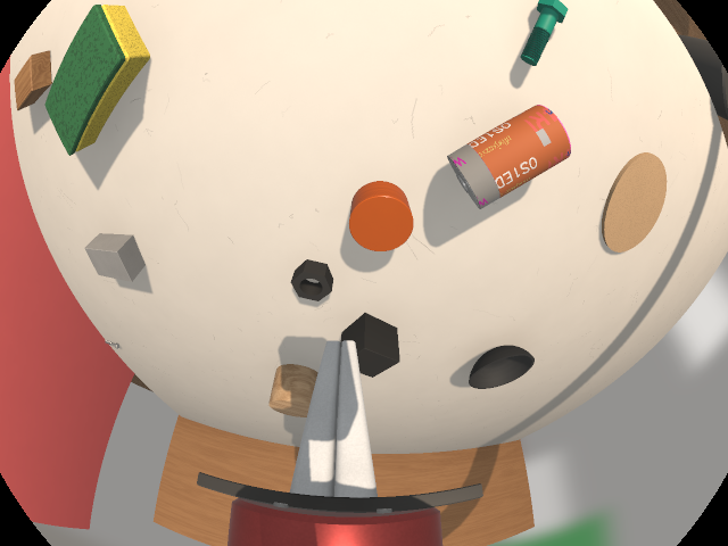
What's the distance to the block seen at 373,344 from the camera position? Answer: 19.5 cm
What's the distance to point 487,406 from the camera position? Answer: 39.2 cm
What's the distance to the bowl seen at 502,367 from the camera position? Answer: 27.3 cm
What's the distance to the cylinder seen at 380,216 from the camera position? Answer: 13.1 cm
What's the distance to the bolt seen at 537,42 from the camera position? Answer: 7.0 cm
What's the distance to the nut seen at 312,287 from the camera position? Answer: 18.9 cm
